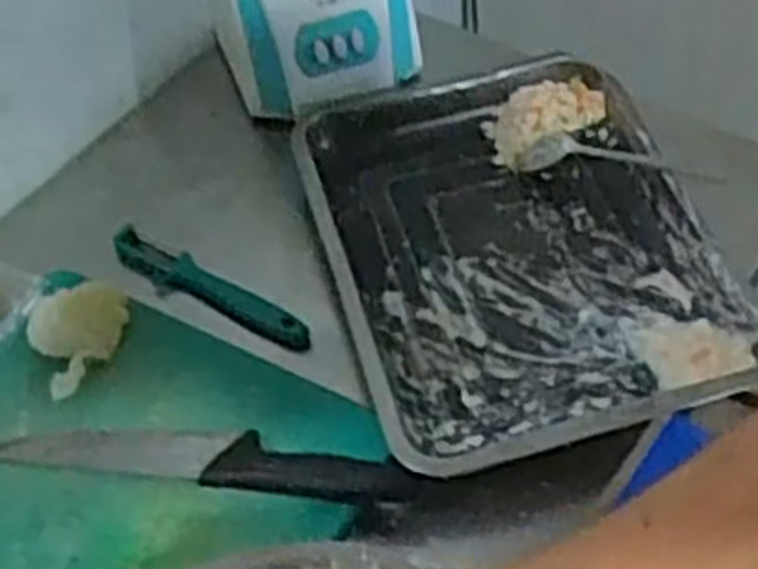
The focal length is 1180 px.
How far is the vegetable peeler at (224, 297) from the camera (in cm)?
82.4
